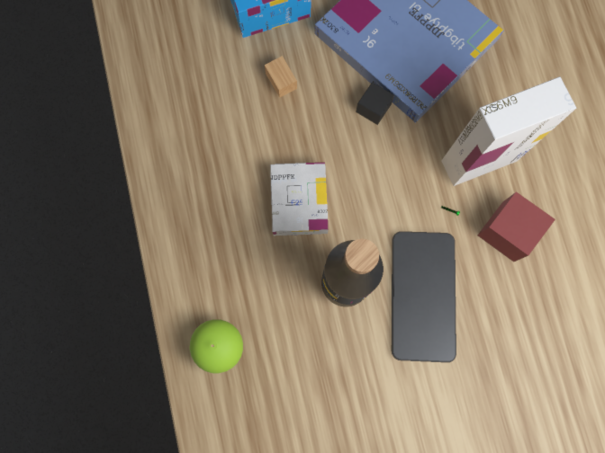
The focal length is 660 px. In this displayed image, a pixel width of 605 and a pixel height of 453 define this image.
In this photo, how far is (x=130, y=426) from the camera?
1569mm

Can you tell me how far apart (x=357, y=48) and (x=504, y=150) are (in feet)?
0.775

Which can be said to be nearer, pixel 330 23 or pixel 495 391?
pixel 495 391

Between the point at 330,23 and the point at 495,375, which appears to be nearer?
the point at 495,375

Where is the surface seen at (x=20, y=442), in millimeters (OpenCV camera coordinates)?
(-687, 528, 1560)

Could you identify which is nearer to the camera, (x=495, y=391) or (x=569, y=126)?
(x=495, y=391)

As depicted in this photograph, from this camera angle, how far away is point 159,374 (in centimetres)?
159.3

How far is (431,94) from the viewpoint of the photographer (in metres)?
0.837

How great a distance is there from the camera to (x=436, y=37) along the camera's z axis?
2.795 ft

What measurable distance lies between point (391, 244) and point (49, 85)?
1272 millimetres

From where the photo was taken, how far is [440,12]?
2.817ft

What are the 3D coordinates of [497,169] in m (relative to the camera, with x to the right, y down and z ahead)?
(0.246, -0.072, 0.847)

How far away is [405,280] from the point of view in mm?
812

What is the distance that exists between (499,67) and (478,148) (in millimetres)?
214

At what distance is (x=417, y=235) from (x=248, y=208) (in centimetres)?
21.4

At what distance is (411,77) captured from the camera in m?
0.841

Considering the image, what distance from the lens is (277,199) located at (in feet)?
2.656
